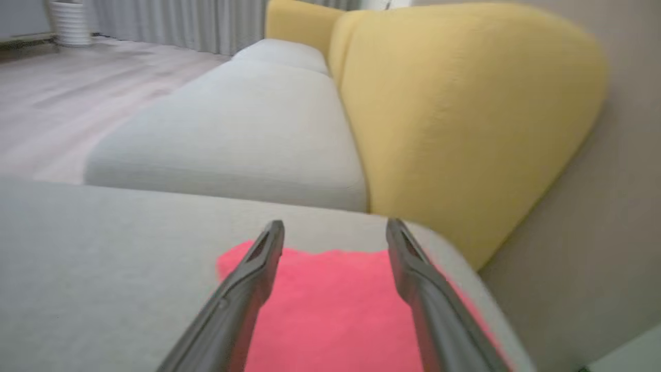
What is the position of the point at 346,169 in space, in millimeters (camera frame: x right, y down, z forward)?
(34, -78, 533)

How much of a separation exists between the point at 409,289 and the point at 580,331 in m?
0.56

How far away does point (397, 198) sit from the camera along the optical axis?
48.9cm

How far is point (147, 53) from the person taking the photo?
2.43 metres

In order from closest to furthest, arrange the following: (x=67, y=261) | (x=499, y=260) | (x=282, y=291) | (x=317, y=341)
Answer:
(x=317, y=341) → (x=282, y=291) → (x=67, y=261) → (x=499, y=260)

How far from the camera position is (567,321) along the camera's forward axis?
0.43 m

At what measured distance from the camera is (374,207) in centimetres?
54.2

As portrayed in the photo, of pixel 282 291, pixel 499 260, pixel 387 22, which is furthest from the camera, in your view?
pixel 387 22

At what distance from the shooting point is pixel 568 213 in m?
0.45

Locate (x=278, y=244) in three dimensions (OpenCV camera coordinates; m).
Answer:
(-0.020, 0.015, 0.098)

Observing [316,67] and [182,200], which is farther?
[316,67]

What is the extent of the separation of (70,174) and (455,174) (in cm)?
121.6

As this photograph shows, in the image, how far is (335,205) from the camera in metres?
0.50

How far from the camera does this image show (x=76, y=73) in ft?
5.55

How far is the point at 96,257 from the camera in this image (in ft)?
0.73

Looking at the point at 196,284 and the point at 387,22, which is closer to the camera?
the point at 196,284

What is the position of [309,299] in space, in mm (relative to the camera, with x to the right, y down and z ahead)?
(-14, 62, 169)

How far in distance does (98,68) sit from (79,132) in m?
1.21

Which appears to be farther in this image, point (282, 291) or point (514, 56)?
point (514, 56)

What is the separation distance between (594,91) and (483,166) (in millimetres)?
187

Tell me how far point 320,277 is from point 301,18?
257.8cm

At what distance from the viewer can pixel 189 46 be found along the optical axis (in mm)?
2962

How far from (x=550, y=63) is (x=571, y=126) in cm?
11.7
